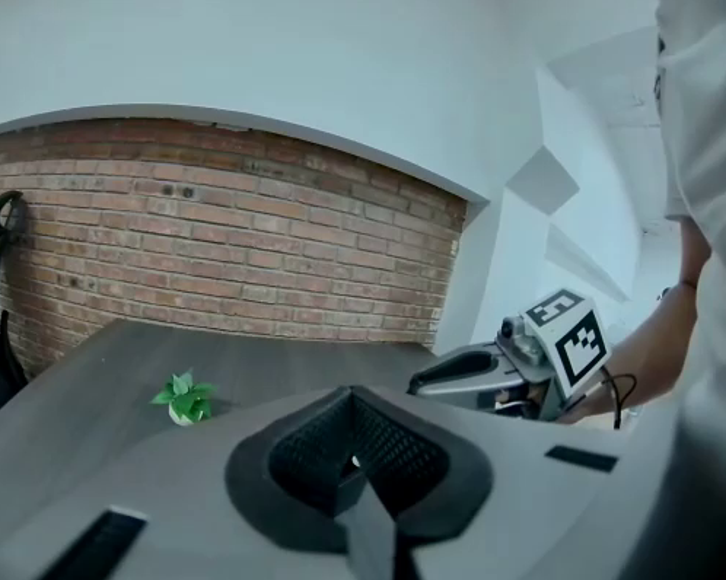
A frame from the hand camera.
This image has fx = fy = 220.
As for the spot at (x=547, y=204) and the spot at (x=457, y=126), the farther away is the spot at (x=547, y=204).
Relative to the camera, the spot at (x=162, y=398) sits at a depth of 28.2 cm.
The spot at (x=210, y=181) sits 54.2 cm from the camera.
Between the spot at (x=503, y=391) and the spot at (x=223, y=312), the one that lies farther from the camera is the spot at (x=223, y=312).
As far as I can tell, the spot at (x=299, y=273) is 71.9 cm from the camera.
The actual distance between the spot at (x=162, y=398) and the spot at (x=299, y=273) is close to 52.4 cm.
